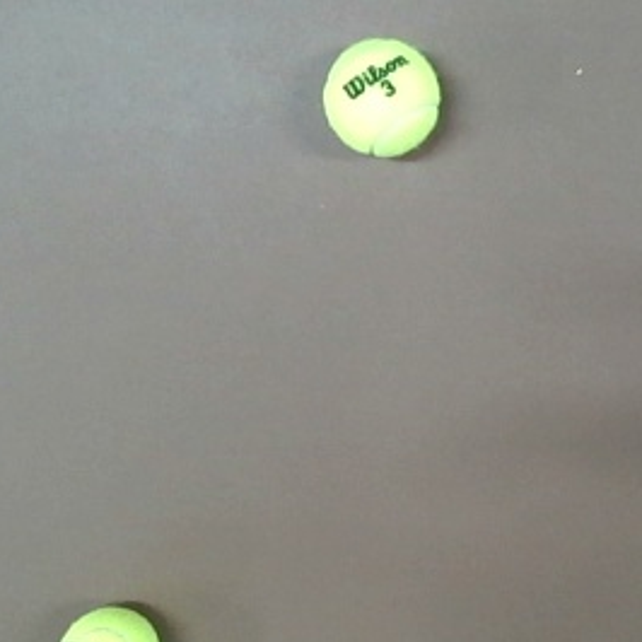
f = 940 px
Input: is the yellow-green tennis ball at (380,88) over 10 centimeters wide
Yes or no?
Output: No.
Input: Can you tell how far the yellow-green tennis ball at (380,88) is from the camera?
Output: Its depth is about 53.1 centimeters.
